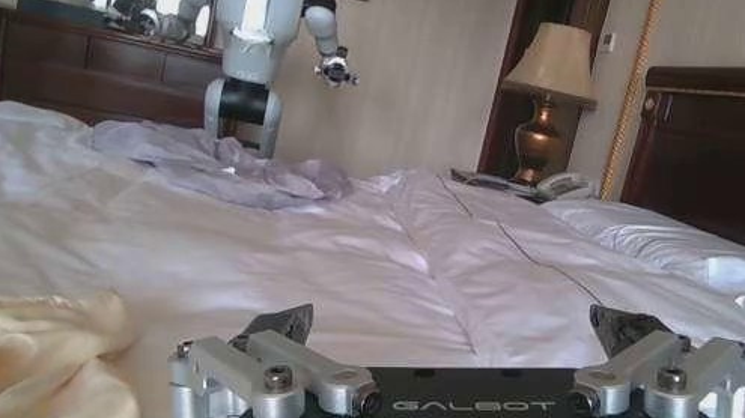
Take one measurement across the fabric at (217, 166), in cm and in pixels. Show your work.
Physical size: about 61.1 cm
Edges: (94, 134), (339, 198)
Size in the image = sqrt((339 - 94)^2 + (198 - 134)^2) = 253 px
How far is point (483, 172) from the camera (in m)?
3.96
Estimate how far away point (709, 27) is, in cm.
206.1
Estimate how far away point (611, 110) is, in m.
2.57
